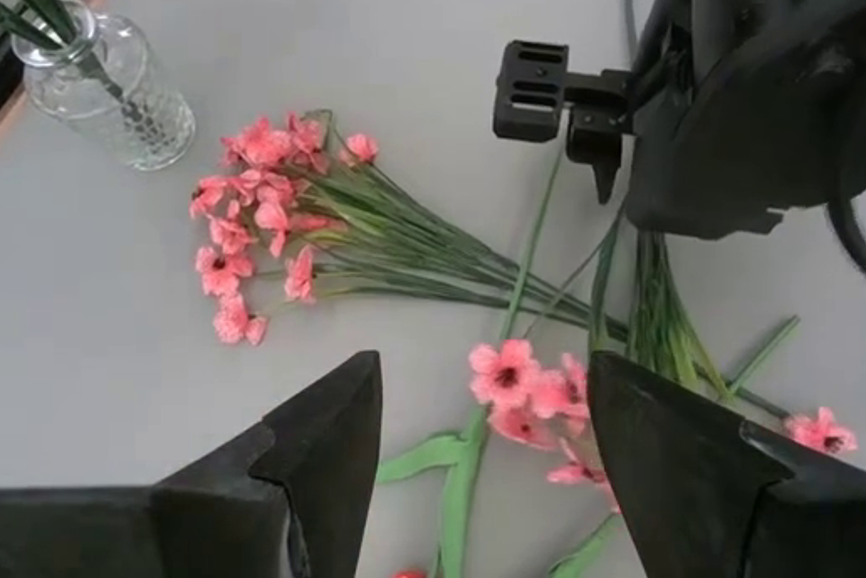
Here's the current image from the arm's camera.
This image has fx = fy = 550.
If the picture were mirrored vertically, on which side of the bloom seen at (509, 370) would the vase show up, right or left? left
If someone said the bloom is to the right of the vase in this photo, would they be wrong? no
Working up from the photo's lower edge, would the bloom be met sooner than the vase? yes
